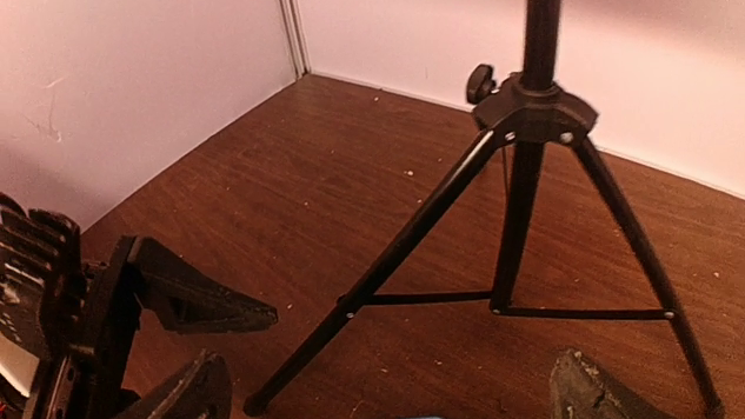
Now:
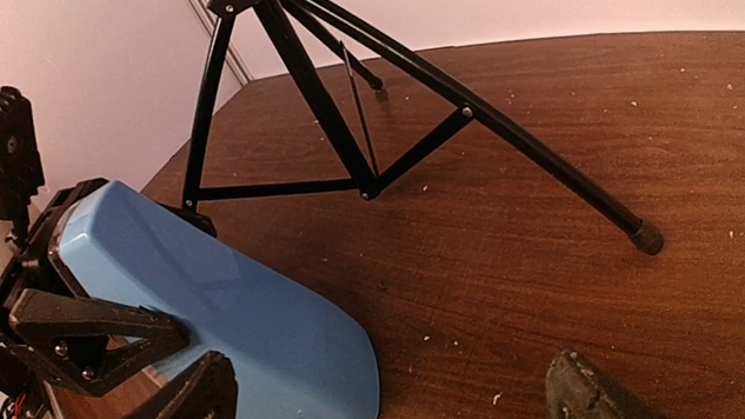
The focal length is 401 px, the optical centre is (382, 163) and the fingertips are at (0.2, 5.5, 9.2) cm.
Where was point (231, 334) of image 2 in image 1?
out of view
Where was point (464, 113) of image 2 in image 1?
[666, 315]
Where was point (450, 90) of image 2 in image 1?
[663, 289]
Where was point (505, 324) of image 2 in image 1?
out of view
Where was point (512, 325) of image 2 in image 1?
out of view
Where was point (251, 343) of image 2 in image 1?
out of view
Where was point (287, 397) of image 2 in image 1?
out of view
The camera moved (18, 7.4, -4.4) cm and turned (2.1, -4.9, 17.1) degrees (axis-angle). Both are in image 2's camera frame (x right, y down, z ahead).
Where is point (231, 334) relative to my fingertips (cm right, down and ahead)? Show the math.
In image 1: out of view, so can't triangulate
Estimated depth ≈ 16.3 cm
Right of the camera ≈ -7.0 cm
Down from the camera ≈ 7.9 cm
Offset = (right, down, depth) - fingertips = (-7.0, 7.9, 16.3) - (0.2, 5.5, 9.2) = (-7.2, 2.4, 7.1) cm
Would the fingertips close on that exact spot? no
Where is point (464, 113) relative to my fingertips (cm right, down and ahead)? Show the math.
In image 1: (666, 315)
Lens distortion: too large to triangulate
Estimated depth ≈ 23.0 cm
Right of the camera = (x - centre x) * depth / focal length = (464 - 382) * 23.0 / 401 = 4.7 cm
Down from the camera = (y - centre y) * depth / focal length = (113 - 163) * 23.0 / 401 = -2.9 cm
Offset = (right, down, depth) - fingertips = (4.7, -2.9, 23.0) - (0.2, 5.5, 9.2) = (4.5, -8.4, 13.8) cm
Would the fingertips close on that exact spot? no
